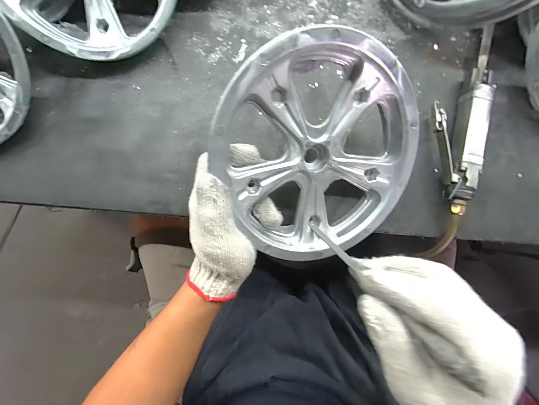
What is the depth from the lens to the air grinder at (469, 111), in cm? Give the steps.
Opposite edges: (486, 25), (457, 216)
True span across the view ~ 23.3 cm
Span in pixels = sqrt((486 - 457)**2 + (216 - 25)**2) = 193 px
Focal length ~ 240 px
Distance = focal length * true span / span in pixels = 240 * 23.3 / 193 = 29.0 cm
